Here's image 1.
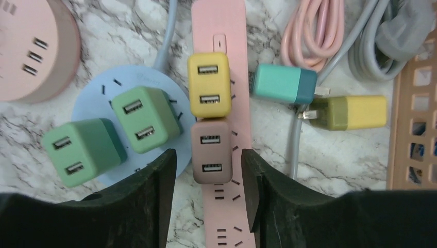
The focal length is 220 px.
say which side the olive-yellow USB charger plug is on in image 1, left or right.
right
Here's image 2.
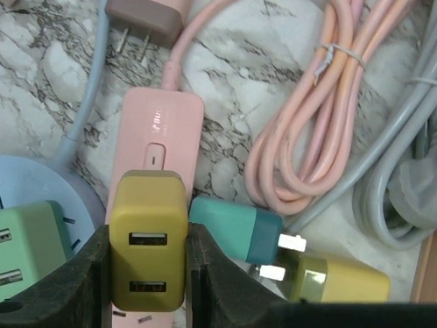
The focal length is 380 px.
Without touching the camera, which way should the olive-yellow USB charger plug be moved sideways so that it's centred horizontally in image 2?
right
